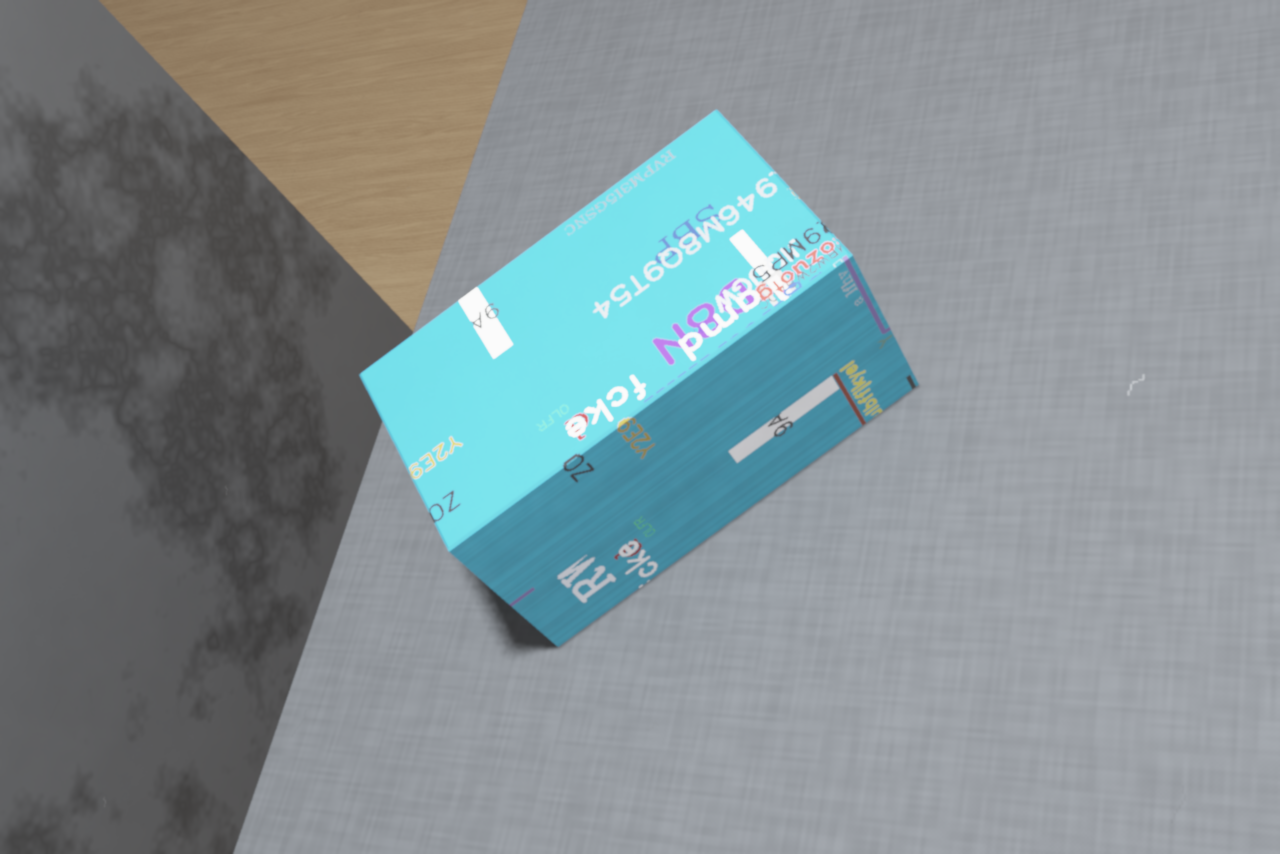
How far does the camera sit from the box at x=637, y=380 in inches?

16.1

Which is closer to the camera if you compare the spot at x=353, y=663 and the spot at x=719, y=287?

spot at x=719, y=287

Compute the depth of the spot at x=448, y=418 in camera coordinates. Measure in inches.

16.9

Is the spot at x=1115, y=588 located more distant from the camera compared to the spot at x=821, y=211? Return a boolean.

False

